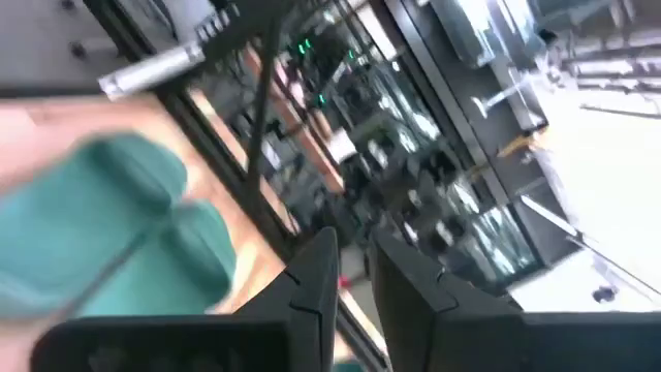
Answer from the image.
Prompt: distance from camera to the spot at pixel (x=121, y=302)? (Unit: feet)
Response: 0.9 ft

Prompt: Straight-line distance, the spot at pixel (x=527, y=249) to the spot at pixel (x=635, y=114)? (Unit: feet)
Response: 6.4 ft

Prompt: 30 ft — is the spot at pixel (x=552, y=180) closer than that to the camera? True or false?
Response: true

